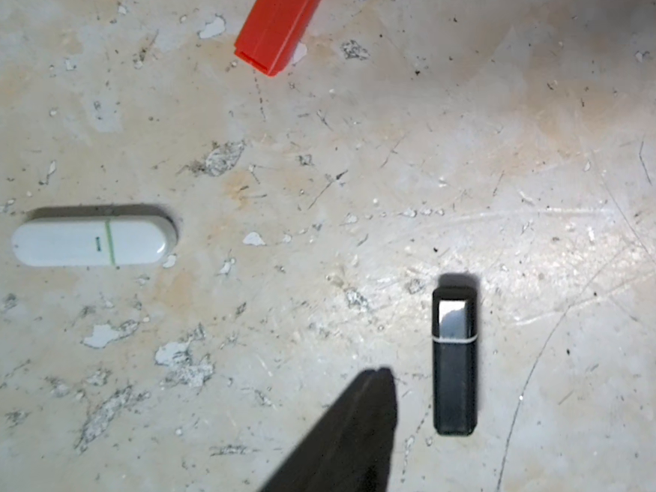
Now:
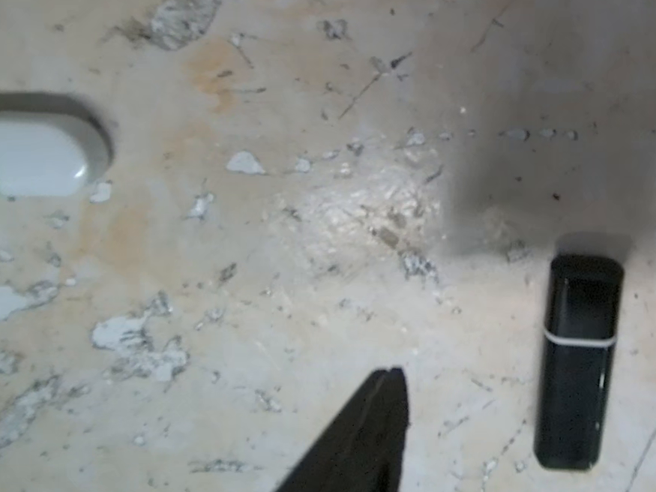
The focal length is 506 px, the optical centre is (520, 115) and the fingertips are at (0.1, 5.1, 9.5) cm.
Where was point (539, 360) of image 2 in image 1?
[432, 359]
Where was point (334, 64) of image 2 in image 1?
[305, 179]
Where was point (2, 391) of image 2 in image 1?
[95, 399]
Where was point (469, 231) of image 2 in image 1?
[386, 275]
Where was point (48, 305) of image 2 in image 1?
[130, 336]
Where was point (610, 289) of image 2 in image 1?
[468, 304]
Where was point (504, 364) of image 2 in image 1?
[413, 364]
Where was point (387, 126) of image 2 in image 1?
[335, 212]
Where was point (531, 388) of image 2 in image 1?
[431, 380]
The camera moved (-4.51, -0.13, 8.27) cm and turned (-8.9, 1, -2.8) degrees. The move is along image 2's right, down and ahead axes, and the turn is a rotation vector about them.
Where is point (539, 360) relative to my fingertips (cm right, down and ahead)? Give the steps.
In image 1: (432, 359)
Lens distortion: small
Corrected for the turn = (432, 359) rotated by (8.9, -1, 2.8) degrees = (419, 264)
Shift in x = 419 - 539 = -120 px
Pixels from centre = 419 - 520 = -101 px
Depth = (focal length * move right - pixels from centre * move ahead) / shift = (506 * (-4.51) - (-101) * 8.27) / (-120) = (-2282.06 - (-835.27)) / (-120) = -1446.79 / (-120) = 12.1 cm
Right of the camera ≈ 0.5 cm
Down from the camera ≈ 5.4 cm
Offset = (right, down, depth) - fingertips = (0.5, 5.4, 12.1) - (0.1, 5.1, 9.5) = (0.4, 0.3, 2.6) cm
Between the fingers? no
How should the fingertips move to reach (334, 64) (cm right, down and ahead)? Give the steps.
In image 1: (305, 179)
Lens distortion: small
Corrected for the turn = (305, 179) rotated by (8.9, -1, 2.8) degrees = (295, 89)
Shift in x = 295 - 334 = -39 px
Pixels from centre = 295 - 520 = -225 px
Depth = (focal length * move right - pixels from centre * move ahead) / shift = (506 * (-4.51) - (-225) * 8.27) / (-39) = (-2282.06 - (-1860.75)) / (-39) = -421.31 / (-39) = 10.8 cm
Right of the camera = (x - centre x) * depth / focal length = (334 - 520) * 10.8 / 506 = -4.0 cm
Down from the camera = (y - centre y) * depth / focal length = (64 - 115) * 10.8 / 506 = -1.1 cm
Offset = (right, down, depth) - fingertips = (-4.0, -1.1, 10.8) - (0.1, 5.1, 9.5) = (-4.1, -6.2, 1.3) cm
Between the fingers? no
